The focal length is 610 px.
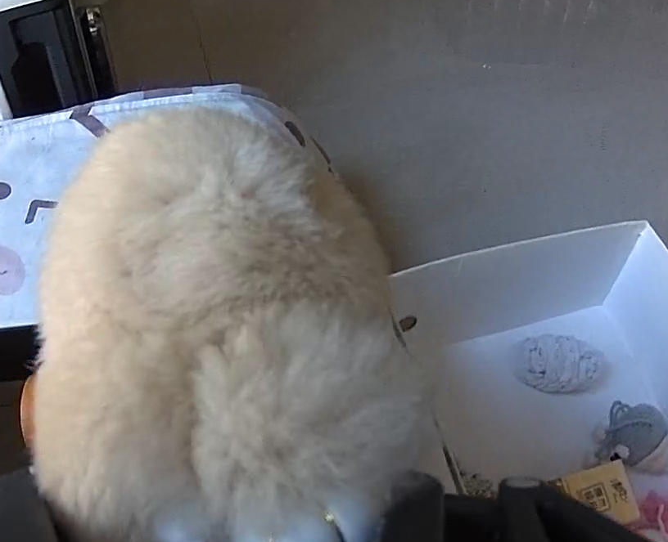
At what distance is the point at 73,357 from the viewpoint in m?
0.09

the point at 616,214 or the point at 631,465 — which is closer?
the point at 631,465

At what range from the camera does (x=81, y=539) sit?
0.250 ft

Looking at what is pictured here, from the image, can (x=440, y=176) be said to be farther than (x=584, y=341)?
Yes

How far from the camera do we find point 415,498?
8.6cm

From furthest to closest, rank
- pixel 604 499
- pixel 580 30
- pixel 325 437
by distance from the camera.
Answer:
pixel 580 30 > pixel 604 499 > pixel 325 437

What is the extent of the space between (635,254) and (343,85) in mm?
445

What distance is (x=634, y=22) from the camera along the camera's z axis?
3.303 feet

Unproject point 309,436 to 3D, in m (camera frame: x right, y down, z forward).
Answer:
(-0.003, 0.023, 0.084)

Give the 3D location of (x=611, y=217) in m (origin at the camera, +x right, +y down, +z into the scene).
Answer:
(0.323, -0.063, 0.654)

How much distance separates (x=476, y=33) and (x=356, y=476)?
943 millimetres

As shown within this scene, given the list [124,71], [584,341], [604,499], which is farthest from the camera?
[124,71]

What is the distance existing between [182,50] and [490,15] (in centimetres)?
51.3

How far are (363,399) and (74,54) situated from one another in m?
0.45

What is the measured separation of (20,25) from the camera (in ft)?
1.28

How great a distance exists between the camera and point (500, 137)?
0.73 m

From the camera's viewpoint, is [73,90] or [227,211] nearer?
[227,211]

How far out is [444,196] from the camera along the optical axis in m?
0.66

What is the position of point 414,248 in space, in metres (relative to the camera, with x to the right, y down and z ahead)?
(0.080, -0.022, 0.603)

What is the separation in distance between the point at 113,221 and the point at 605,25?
112.9 cm

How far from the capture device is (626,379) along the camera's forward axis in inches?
19.55

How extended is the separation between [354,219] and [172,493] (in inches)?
2.26

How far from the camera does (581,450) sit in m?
0.46
